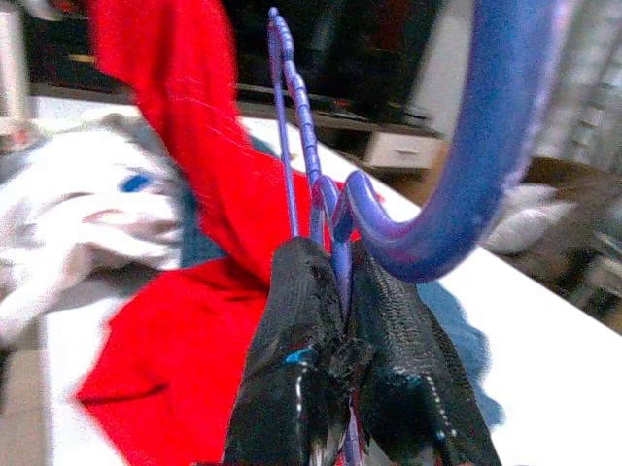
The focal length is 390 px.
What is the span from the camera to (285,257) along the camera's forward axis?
0.268 ft

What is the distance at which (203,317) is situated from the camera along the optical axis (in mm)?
352

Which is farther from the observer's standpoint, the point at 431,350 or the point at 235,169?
the point at 235,169

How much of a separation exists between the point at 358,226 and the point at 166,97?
33.4 cm

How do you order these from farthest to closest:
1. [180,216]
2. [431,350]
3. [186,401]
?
[180,216], [186,401], [431,350]

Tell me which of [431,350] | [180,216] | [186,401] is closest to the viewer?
[431,350]

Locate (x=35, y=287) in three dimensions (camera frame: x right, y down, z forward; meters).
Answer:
(-0.250, 0.053, 0.362)

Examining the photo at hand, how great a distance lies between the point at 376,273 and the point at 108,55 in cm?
34.6

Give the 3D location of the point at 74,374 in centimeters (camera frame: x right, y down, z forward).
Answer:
(-19.4, 12.0, 32.8)

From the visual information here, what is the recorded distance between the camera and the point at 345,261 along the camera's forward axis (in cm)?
8.0

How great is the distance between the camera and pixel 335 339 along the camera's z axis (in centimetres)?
6.4

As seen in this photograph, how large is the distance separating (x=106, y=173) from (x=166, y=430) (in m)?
0.262

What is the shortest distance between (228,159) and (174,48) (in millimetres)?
102

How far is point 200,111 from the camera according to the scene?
0.335 meters

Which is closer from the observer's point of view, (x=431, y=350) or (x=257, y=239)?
(x=431, y=350)

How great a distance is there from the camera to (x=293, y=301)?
6.8cm

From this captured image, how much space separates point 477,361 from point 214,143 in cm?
33.0

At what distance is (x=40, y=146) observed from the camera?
0.396m

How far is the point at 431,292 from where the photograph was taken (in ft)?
1.515

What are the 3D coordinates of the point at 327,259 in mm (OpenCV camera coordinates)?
(4, 6, 81)

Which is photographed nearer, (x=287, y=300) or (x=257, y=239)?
(x=287, y=300)

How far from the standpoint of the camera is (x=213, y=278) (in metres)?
0.388

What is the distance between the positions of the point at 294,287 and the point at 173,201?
40.1 cm
